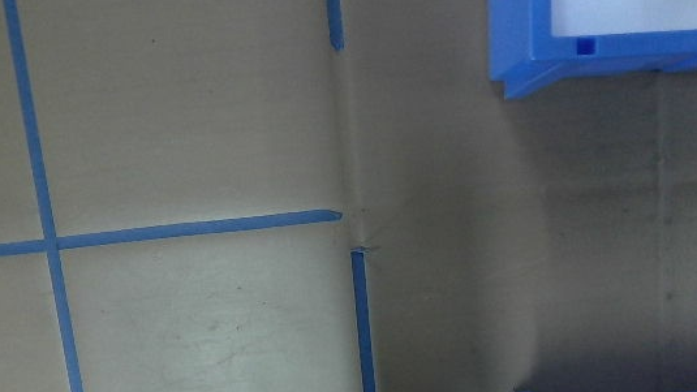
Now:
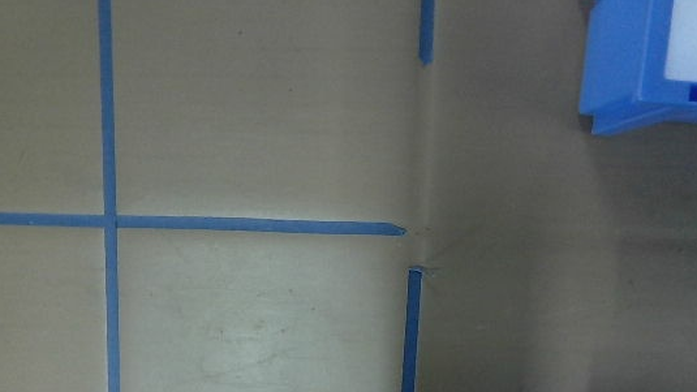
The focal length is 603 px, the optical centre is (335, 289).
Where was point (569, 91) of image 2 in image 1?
[478, 60]
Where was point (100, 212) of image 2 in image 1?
[40, 237]
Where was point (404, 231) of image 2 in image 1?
[340, 215]
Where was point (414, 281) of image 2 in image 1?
[358, 262]
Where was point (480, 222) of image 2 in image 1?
[412, 196]
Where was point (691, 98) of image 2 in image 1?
[579, 52]
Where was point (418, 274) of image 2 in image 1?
[360, 254]
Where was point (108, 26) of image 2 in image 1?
[21, 53]
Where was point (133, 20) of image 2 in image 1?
[45, 43]
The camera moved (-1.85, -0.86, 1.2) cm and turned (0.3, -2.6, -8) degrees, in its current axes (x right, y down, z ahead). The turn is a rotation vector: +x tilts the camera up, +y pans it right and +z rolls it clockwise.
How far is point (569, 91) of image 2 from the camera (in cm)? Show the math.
Match in image 1: (478, 60)
Lens distortion: small
Without the rotation = (478, 60) rotated by (-0.3, 2.6, 8) degrees = (538, 85)
Shift in x = 538 - 569 = -31 px
Pixels from centre = 538 - 335 = 203 px
Depth = (focal length * move right - pixels from centre * move ahead) / shift = (603 * (-1.85) - 203 * 1.2) / (-31) = (-1115.55 - 243.6) / (-31) = -1359.15 / (-31) = 43.8 cm
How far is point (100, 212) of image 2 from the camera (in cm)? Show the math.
Match in image 1: (40, 237)
Lens distortion: small
Without the rotation = (40, 237) rotated by (-0.3, 2.6, 8) degrees = (83, 203)
Shift in x = 83 - 100 = -17 px
Pixels from centre = 83 - 335 = -252 px
Depth = (focal length * move right - pixels from centre * move ahead) / shift = (603 * (-1.85) - (-252) * 1.2) / (-17) = (-1115.55 - (-302.4)) / (-17) = -813.15 / (-17) = 47.8 cm
